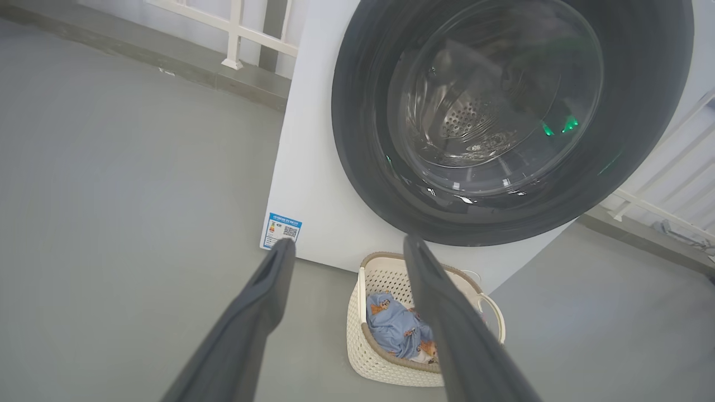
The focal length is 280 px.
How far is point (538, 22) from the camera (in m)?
0.355
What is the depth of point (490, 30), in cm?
37.0
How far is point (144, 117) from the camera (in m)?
0.811
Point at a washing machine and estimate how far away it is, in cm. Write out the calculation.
Pixel: (480, 110)
Opposite edges: (279, 146), (653, 146)
Size in the image = 653 − 279 = 374 px
Actual size ≈ 56.1 cm
Distance from the camera = focal length × actual size / size in the image = 280 × 56.1 / 374 = 42.0 cm
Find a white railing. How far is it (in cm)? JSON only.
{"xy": [239, 31], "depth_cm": 102.5}
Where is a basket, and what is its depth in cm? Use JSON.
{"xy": [376, 364], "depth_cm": 44.0}
